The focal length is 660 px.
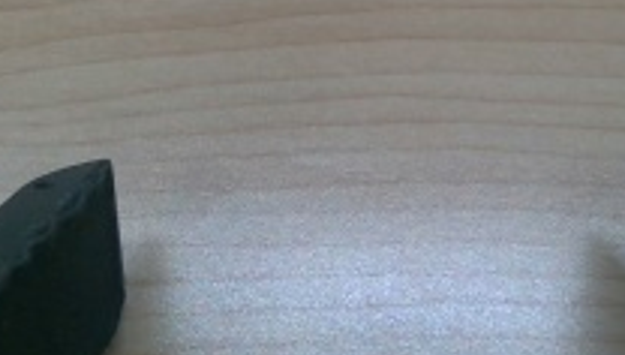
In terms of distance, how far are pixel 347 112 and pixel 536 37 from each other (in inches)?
1.66

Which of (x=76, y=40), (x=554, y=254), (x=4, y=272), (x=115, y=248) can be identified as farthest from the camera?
(x=76, y=40)

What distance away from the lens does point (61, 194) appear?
8.1cm

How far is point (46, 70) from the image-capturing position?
0.415 feet

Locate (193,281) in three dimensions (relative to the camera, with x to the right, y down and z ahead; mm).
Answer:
(-19, 17, 108)

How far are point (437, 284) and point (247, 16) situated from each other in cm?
6.5

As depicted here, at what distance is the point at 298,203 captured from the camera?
0.114m

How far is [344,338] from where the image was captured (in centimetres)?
10.4

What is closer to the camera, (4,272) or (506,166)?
(4,272)

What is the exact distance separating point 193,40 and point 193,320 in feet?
0.183

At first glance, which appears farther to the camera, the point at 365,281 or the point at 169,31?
the point at 169,31

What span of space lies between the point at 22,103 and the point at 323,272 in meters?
0.065

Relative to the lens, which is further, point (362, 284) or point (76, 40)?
point (76, 40)

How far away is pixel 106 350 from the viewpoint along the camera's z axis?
10.3 centimetres

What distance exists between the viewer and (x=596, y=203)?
114 mm

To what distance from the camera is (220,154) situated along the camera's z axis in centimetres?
11.8

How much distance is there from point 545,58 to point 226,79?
6.2cm

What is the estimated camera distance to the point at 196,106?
0.123 metres

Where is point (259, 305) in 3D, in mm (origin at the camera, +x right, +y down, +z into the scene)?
(-8, 20, 106)

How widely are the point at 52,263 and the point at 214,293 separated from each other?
37mm

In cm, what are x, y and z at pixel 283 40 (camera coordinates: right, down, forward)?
(-0.6, -2.7, 12.9)

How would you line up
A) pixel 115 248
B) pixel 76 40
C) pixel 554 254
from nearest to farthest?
1. pixel 115 248
2. pixel 554 254
3. pixel 76 40

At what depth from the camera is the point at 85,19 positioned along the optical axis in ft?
0.433
